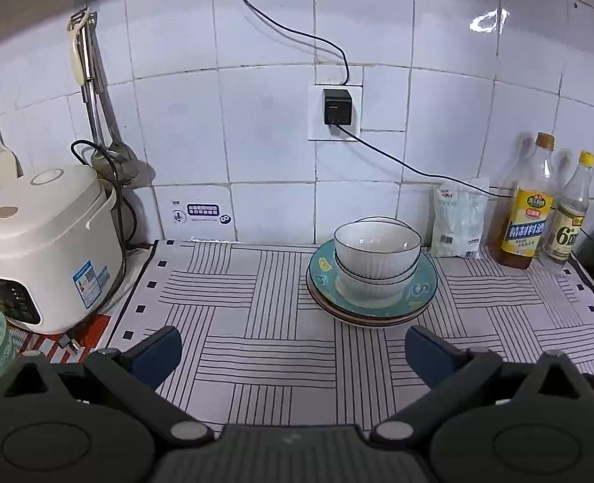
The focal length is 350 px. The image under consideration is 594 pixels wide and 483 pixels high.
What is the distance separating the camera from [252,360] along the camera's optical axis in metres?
0.451

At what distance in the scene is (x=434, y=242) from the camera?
2.079 ft

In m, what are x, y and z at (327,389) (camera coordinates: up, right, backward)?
(-0.183, 0.038, -0.411)

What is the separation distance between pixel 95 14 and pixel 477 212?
0.777m

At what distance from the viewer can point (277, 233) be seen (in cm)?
68.2

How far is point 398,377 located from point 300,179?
37.0 cm

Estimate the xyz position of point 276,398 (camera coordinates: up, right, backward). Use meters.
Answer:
(-0.191, -0.025, -0.400)

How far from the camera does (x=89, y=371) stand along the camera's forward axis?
0.076m

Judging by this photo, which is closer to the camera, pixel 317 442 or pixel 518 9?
pixel 317 442

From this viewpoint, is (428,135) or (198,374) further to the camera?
(428,135)

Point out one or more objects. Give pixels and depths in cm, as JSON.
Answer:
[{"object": "white rice cooker", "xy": [45, 243], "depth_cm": 39.8}, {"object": "striped mat", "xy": [267, 332], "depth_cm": 49.2}]

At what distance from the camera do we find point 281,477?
0.049m

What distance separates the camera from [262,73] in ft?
1.696

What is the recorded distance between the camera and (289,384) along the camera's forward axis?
0.418 metres

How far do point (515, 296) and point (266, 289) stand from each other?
44.7 centimetres

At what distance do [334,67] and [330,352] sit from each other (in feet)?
1.400

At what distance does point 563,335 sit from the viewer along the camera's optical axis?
0.455 metres

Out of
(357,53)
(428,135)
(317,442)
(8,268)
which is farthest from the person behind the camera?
(428,135)
